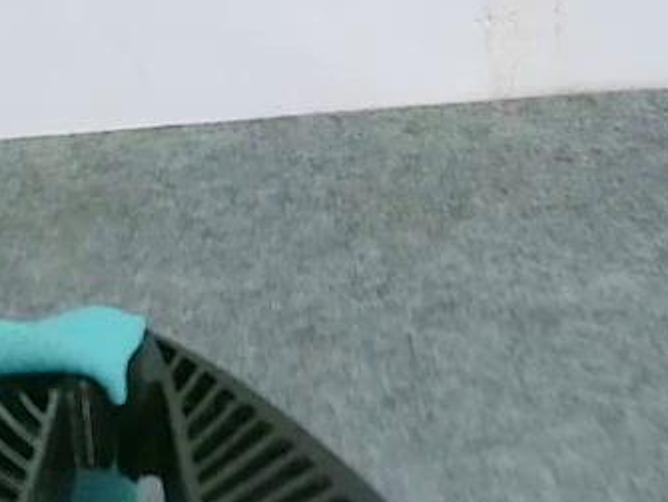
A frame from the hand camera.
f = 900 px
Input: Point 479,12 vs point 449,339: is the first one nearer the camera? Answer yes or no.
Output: No
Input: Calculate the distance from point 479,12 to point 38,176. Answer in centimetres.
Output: 26.2 cm
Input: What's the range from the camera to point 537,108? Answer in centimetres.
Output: 55.0 cm
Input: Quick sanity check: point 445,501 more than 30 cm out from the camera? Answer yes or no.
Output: Yes
